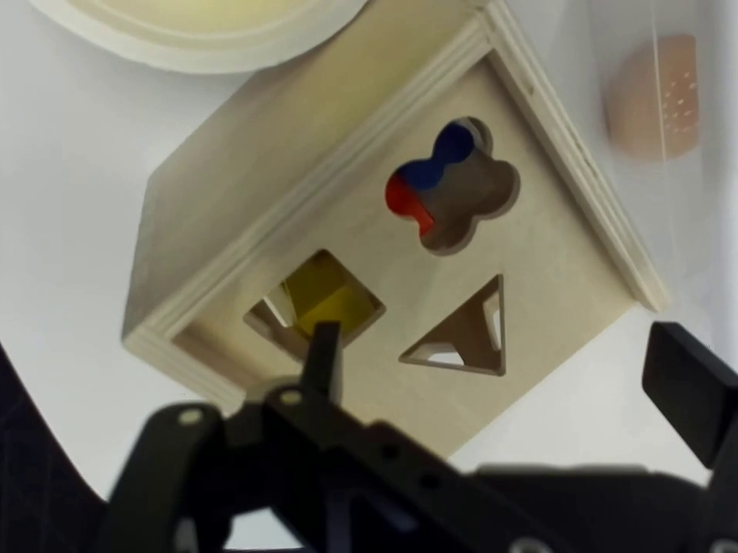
Operator: Give me the depth of the triangle at (468,330). Round it. Use a full sentence.
Robot: The photo places the triangle at (468,330) at a depth of 0.21m.
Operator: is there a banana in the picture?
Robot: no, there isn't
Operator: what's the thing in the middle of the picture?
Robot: it's a wooden shape sorter box with cut-out holes.
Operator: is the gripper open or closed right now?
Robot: it's open
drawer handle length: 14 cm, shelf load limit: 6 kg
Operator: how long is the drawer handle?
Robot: 14 cm
